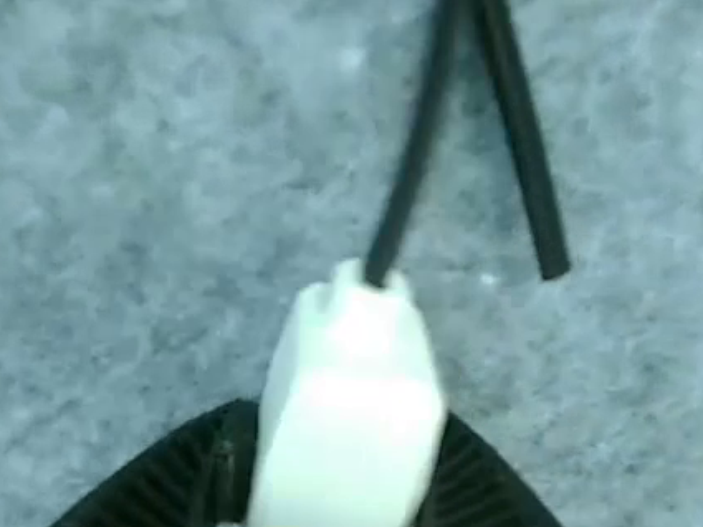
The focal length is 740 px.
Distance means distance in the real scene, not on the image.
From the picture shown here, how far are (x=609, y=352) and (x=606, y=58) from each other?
0.047 metres

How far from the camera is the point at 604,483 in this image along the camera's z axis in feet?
0.440

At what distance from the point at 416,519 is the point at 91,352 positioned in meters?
0.056

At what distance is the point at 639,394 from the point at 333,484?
5.7cm

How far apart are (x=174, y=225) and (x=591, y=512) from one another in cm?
9.1

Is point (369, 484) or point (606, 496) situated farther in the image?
point (606, 496)

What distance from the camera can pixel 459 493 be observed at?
4.08 inches

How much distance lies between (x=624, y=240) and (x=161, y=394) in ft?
0.249

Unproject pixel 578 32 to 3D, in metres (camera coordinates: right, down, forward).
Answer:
(0.029, -0.029, 0.098)

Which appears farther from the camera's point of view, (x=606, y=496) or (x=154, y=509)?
(x=606, y=496)

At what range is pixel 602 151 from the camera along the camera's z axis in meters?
0.106

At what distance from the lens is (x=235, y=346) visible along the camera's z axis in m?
0.117

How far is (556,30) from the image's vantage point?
9.8 cm

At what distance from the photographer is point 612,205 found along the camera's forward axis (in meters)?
0.110

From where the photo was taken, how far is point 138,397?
0.120 metres

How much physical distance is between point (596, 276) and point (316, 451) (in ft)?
0.165

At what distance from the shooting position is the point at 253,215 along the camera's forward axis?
0.109m

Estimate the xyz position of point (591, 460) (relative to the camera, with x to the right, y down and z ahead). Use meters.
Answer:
(0.042, 0.034, 0.131)

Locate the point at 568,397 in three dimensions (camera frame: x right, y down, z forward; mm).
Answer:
(36, 22, 124)

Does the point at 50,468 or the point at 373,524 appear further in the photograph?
the point at 50,468

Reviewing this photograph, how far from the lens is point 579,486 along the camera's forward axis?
0.134m
